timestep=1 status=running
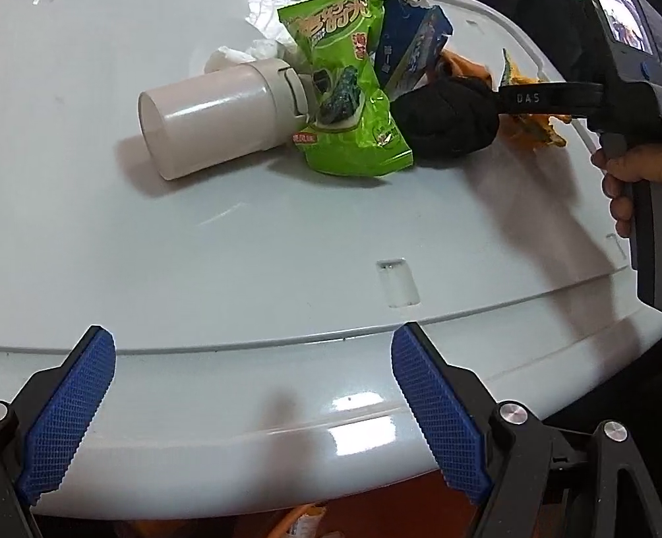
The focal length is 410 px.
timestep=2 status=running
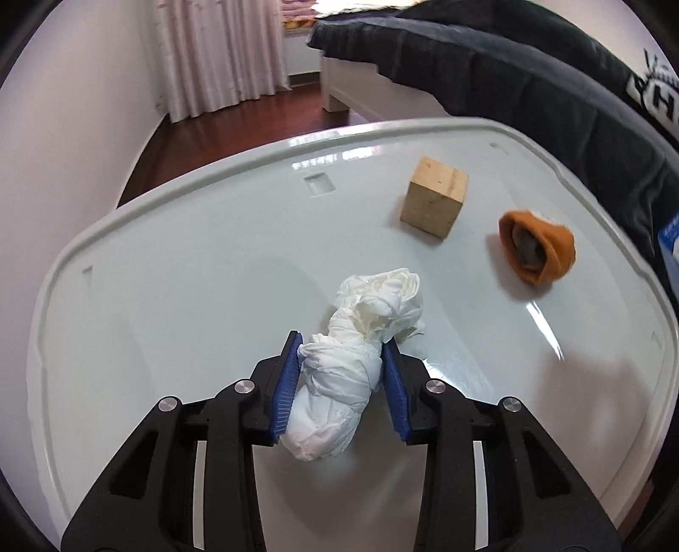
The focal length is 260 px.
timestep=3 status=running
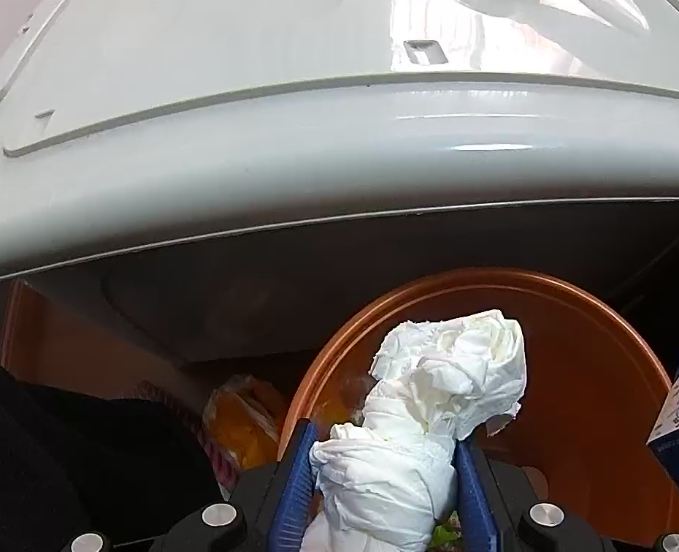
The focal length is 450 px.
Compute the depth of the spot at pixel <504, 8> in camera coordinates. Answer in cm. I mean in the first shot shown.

45.6

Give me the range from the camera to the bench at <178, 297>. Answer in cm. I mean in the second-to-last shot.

13.9

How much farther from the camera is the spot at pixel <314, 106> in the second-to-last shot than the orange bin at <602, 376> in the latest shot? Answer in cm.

98.0

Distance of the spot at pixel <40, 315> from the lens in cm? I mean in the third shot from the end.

13.8

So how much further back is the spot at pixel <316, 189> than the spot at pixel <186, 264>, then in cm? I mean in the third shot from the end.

4.1

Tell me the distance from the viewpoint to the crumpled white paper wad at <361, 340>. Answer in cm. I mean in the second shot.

9.9

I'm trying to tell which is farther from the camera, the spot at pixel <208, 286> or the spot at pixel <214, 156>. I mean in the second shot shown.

spot at pixel <214, 156>

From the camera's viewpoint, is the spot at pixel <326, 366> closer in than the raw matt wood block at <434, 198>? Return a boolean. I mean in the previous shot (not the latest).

true

